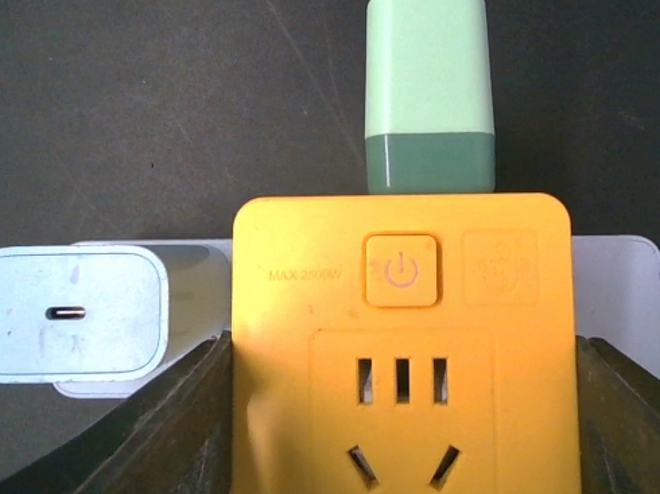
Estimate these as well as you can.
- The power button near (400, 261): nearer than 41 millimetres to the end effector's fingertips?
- yep
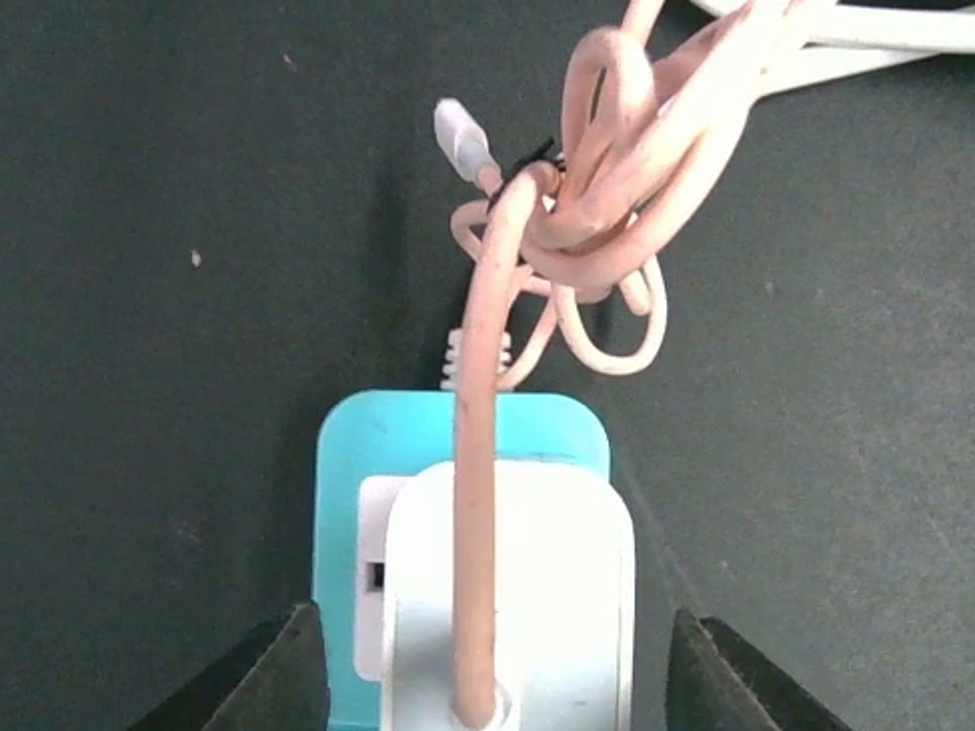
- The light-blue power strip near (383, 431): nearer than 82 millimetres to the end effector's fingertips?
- yep
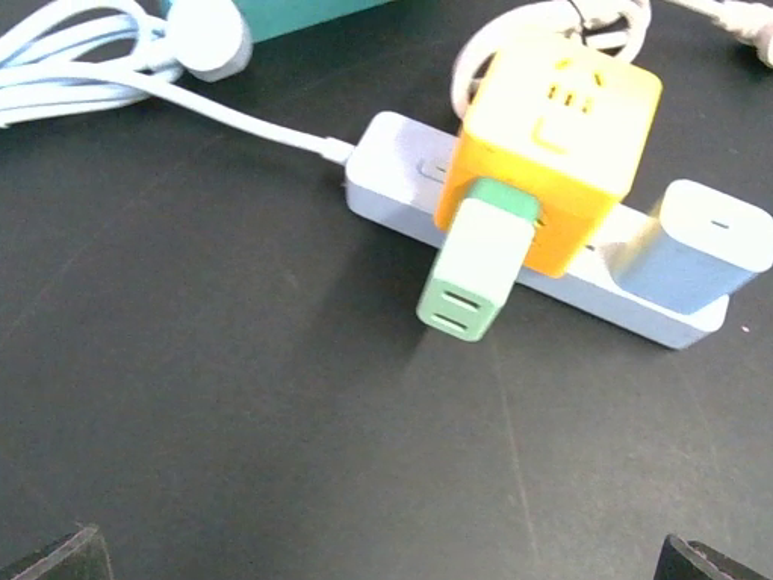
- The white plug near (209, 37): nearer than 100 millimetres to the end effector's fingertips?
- nope
